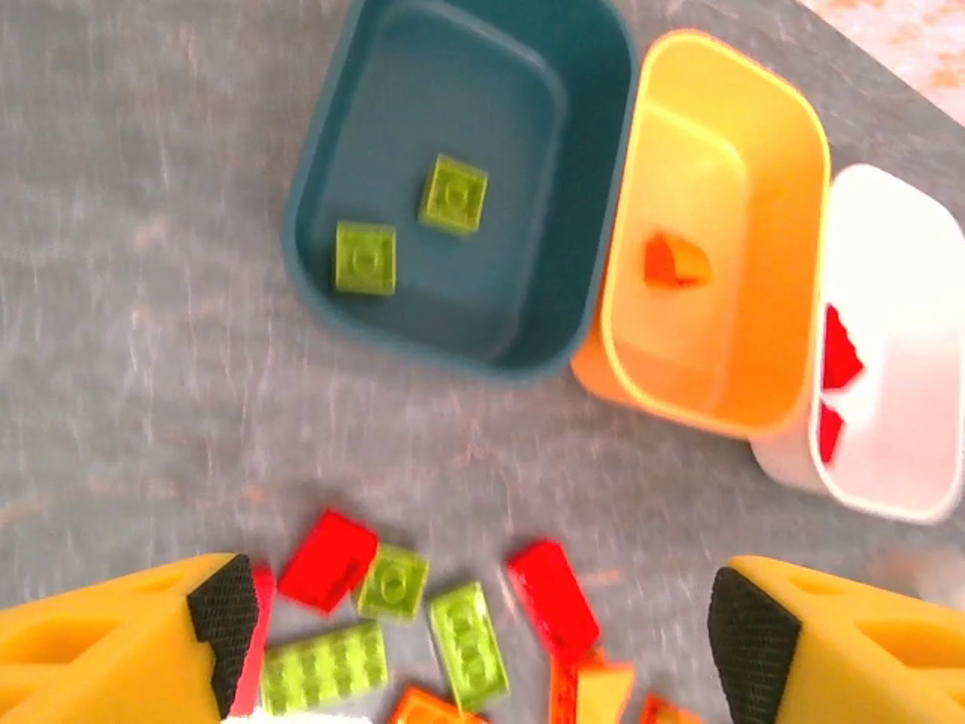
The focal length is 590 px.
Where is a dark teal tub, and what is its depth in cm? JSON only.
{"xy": [498, 91], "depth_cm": 38.4}
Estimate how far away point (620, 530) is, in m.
0.392
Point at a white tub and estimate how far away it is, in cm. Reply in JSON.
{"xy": [905, 300], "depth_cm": 49.6}
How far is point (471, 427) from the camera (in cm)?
35.8
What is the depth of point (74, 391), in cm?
28.1
